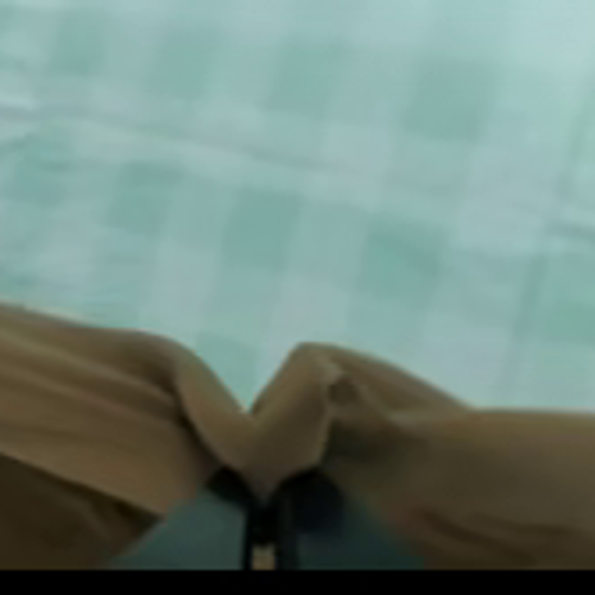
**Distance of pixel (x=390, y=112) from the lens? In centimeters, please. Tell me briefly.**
Estimated at 40.5 cm.

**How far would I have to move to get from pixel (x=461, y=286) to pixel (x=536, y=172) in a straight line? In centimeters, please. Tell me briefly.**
About 6.1 cm.

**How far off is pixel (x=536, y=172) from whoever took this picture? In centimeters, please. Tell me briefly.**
37.5 cm.

